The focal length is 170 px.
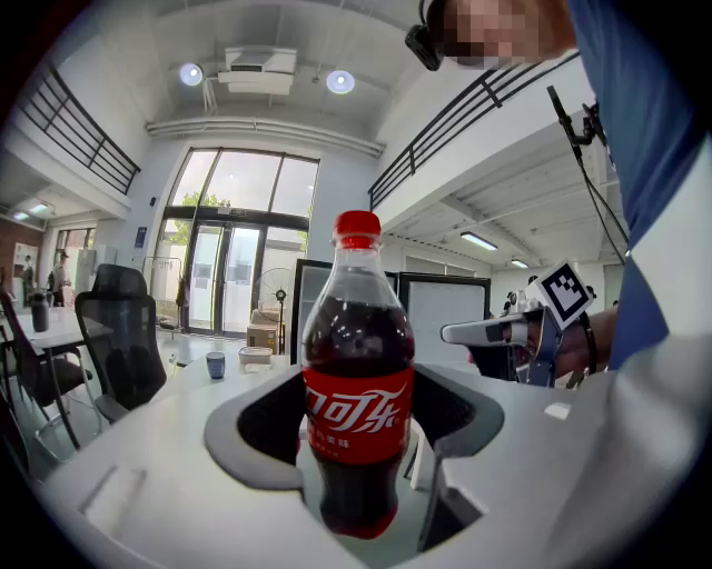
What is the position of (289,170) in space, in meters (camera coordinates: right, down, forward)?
(-1.608, -2.757, 3.493)

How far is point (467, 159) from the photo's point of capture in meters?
1.25

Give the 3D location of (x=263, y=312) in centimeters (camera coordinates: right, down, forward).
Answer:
(-161.6, 52.0, 269.2)

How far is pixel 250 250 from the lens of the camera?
127.92 inches

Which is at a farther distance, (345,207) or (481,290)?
(345,207)

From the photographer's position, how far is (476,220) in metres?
2.24

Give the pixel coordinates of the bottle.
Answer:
(359, 378)

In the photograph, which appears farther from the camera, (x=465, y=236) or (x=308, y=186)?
(x=308, y=186)

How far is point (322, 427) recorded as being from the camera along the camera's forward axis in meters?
0.08

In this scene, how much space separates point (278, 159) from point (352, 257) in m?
4.88

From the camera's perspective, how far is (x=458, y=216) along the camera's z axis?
2367 millimetres

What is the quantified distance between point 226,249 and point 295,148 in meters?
2.89

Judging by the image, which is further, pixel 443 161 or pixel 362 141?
pixel 362 141

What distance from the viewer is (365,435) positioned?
0.07 meters

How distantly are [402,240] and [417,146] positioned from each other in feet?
6.94

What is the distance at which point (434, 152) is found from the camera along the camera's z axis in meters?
1.79

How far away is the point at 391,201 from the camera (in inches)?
104.47

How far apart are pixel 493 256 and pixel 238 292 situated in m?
6.39
